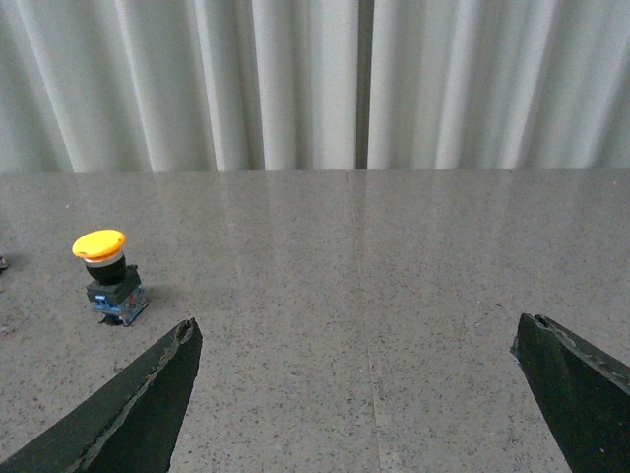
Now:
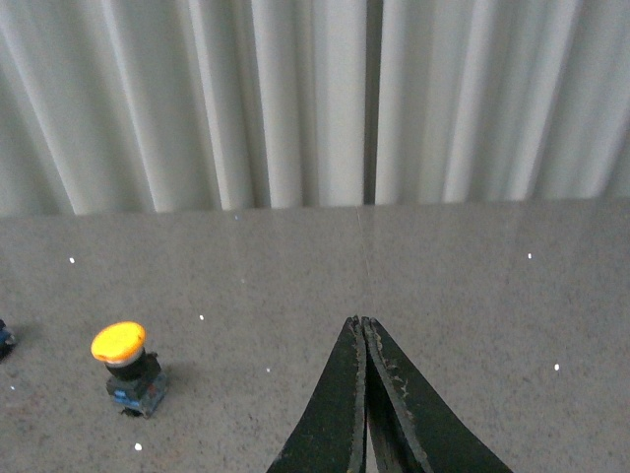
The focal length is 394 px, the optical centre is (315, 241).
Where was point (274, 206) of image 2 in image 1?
[268, 169]
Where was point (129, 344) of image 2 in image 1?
[109, 245]
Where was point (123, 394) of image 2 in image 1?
[103, 298]
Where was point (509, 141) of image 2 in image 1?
[500, 109]
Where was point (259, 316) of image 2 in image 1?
[242, 252]
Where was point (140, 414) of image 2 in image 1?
[119, 322]
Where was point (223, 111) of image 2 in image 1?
[220, 71]
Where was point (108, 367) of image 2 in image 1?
[89, 267]
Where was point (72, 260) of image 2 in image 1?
[67, 206]
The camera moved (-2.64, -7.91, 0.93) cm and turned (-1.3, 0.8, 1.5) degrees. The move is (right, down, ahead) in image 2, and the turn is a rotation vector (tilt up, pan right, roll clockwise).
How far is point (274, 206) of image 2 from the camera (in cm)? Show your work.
Match in image 1: (268, 169)
Lens distortion: small
Corrected for the turn = (268, 169) rotated by (1.3, -0.8, -1.5) degrees = (260, 161)
Disparity in y = 161 − 206 = -45 px
Pixels from centre = 161 − 241 = -80 px
Depth = (focal length × move down − pixels from centre × move ahead) ÷ disparity = (394 × (-7.91) − (-80) × 0.93) ÷ (-45) = (-3116.54 − (-74.4)) ÷ (-45) = -3042.14 ÷ (-45) = 67.6 cm
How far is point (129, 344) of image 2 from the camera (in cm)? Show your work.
Match in image 1: (109, 245)
Lens distortion: small
Corrected for the turn = (109, 245) rotated by (1.3, -0.8, -1.5) degrees = (102, 242)
Disparity in y = 242 − 344 = -102 px
Pixels from centre = 242 − 241 = 1 px
Depth = (focal length × move down − pixels from centre × move ahead) ÷ disparity = (394 × (-7.91) − 1 × 0.93) ÷ (-102) = (-3116.54 − 0.93) ÷ (-102) = -3117.47 ÷ (-102) = 30.6 cm
